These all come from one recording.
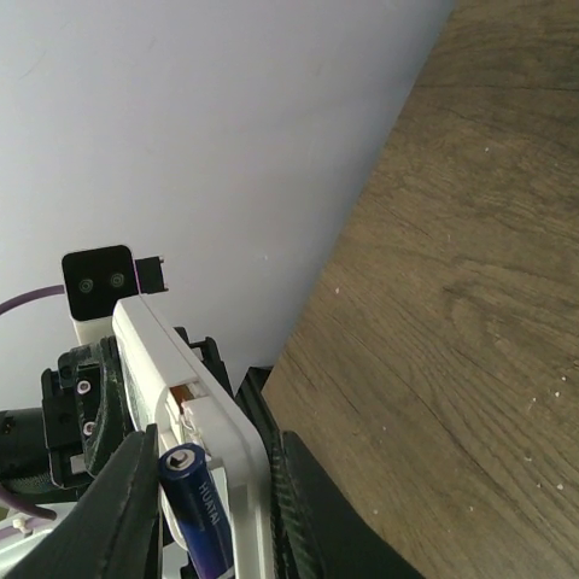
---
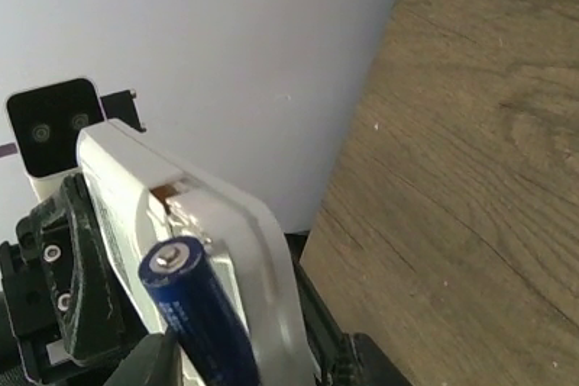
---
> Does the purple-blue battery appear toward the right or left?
left
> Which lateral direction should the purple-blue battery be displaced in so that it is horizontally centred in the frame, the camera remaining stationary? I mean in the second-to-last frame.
right
